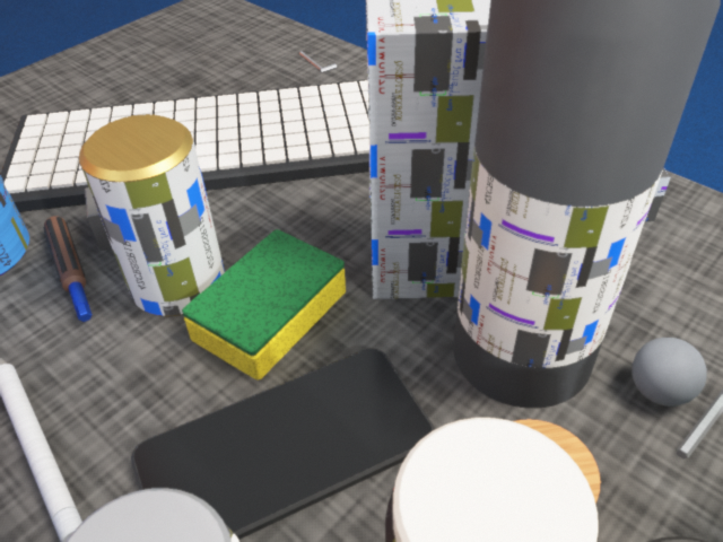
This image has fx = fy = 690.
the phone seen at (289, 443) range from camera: 15.3 in
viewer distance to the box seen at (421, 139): 15.1 in
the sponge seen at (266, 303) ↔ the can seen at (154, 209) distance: 3.5 in
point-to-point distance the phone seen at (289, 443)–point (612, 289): 7.6 in
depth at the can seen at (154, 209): 15.7 in
